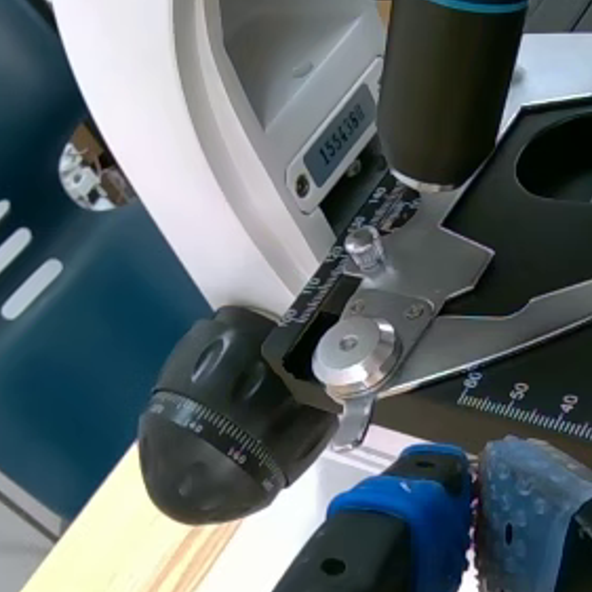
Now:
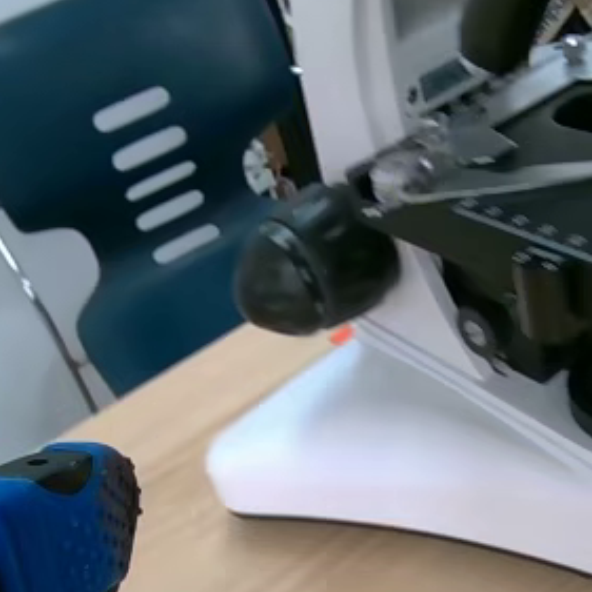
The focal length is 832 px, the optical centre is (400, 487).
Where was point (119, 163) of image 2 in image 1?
out of view
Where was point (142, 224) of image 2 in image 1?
out of view
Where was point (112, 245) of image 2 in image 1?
out of view
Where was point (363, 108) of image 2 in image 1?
[237, 216]
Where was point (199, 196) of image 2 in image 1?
[26, 233]
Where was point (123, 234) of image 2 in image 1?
out of view
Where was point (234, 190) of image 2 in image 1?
[62, 212]
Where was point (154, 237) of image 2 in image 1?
out of view
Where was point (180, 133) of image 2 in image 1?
out of view
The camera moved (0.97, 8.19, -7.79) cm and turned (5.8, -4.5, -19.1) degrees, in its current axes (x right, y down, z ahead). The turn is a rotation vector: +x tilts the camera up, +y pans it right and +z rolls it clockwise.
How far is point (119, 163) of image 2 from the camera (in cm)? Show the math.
In image 1: out of view, so can't triangulate
Depth by eye ≈ 112.8 cm
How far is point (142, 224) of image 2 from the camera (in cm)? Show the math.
In image 1: out of view, so can't triangulate
Depth by eye ≈ 122.0 cm
